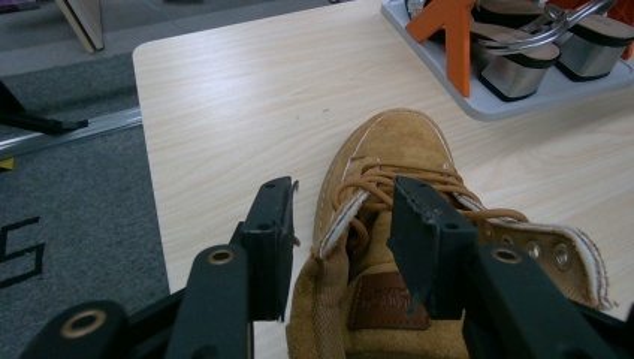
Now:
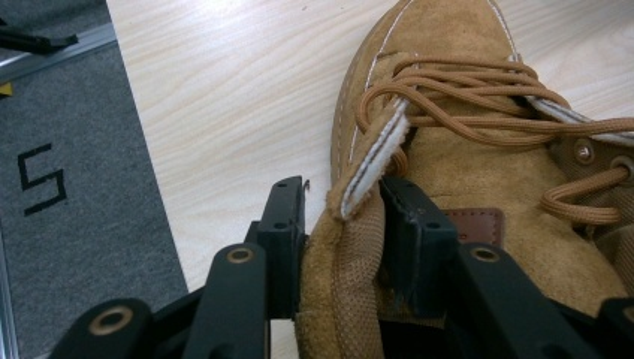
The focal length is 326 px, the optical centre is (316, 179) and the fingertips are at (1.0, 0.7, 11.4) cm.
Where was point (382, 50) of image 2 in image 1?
[354, 154]
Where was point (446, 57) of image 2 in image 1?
[399, 163]
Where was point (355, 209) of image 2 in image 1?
[328, 252]
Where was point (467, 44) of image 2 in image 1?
[415, 154]
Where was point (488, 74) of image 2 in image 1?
[428, 176]
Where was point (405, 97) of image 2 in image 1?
[367, 190]
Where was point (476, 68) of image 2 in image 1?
[420, 171]
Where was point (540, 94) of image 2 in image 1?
[461, 192]
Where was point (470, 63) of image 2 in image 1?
[415, 168]
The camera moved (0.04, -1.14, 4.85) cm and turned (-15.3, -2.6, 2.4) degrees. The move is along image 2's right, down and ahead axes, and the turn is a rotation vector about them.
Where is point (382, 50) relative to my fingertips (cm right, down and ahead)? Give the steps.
Same point in image 1: (354, 154)
Lens distortion: small
Without the rotation = (354, 154) rotated by (15.3, 2.6, -2.4) degrees = (369, 60)
Parallax in x = 369 - 382 = -13 px
Pixels from centre = 369 - 316 = 53 px
Depth = (focal length * move right - pixels from centre * move ahead) / parallax = (326 * 0.04 - 53 * 4.85) / (-13) = (13.04 - 257.05) / (-13) = -244.01 / (-13) = 18.8 cm
Right of the camera = (x - centre x) * depth / focal length = (382 - 316) * 18.8 / 326 = 3.8 cm
Down from the camera = (y - centre y) * depth / focal length = (50 - 179) * 18.8 / 326 = -7.4 cm
From the fingertips = (right, down, depth) - fingertips = (3.8, -7.4, 18.8) - (1.0, 0.7, 11.4) = (2.8, -8.1, 7.4) cm
Between the fingers? no
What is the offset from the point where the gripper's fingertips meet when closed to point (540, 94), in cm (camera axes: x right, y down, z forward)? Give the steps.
Same point in image 1: (461, 192)
Lens distortion: small
Without the rotation = (461, 192) rotated by (15.3, 2.6, -2.4) degrees = (482, 96)
Parallax in x = 482 - 540 = -58 px
Pixels from centre = 482 - 316 = 166 px
Depth = (focal length * move right - pixels from centre * move ahead) / parallax = (326 * 0.04 - 166 * 4.85) / (-58) = (13.04 - 805.1) / (-58) = -792.06 / (-58) = 13.7 cm
Right of the camera = (x - centre x) * depth / focal length = (540 - 316) * 13.7 / 326 = 9.4 cm
Down from the camera = (y - centre y) * depth / focal length = (94 - 179) * 13.7 / 326 = -3.6 cm
From the fingertips = (right, down, depth) - fingertips = (9.4, -3.6, 13.7) - (1.0, 0.7, 11.4) = (8.4, -4.3, 2.3) cm
Between the fingers? no
